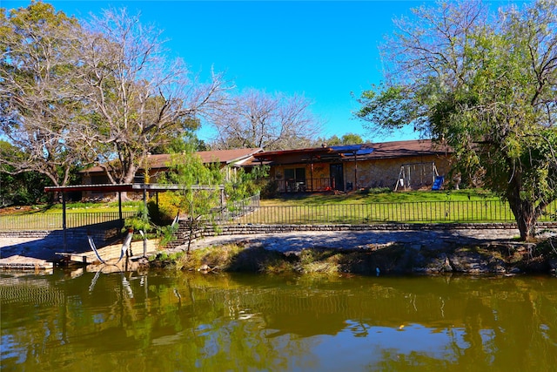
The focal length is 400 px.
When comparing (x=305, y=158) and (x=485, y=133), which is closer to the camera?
(x=485, y=133)

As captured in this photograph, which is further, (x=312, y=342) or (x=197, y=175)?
(x=197, y=175)

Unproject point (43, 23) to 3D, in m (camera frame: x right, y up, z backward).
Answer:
(-18.81, 12.94, -31.75)

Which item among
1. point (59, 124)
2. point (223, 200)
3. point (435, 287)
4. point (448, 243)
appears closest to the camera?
point (435, 287)

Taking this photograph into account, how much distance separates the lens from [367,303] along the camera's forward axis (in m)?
9.63

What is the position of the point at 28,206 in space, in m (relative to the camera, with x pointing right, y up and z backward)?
(-21.00, -1.75, -33.34)

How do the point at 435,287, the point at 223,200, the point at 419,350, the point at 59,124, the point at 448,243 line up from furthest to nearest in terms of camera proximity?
the point at 59,124 > the point at 223,200 > the point at 448,243 > the point at 435,287 > the point at 419,350

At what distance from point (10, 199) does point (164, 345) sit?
114 ft

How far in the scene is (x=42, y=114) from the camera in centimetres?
2873

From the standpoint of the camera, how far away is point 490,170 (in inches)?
482

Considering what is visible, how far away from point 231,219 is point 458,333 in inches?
490

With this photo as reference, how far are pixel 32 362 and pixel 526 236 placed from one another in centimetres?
1358

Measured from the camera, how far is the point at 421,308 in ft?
29.9

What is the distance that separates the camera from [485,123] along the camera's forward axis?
1065cm

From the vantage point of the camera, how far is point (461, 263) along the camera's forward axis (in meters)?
12.4

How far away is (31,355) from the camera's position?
7.01m

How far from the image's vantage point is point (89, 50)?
85.7ft

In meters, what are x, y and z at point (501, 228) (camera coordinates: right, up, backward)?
(8.27, -1.58, -14.73)

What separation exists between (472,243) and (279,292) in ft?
21.9

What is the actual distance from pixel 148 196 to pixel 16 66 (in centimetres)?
1645

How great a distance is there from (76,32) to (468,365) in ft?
97.6

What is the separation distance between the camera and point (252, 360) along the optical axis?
21.7 ft
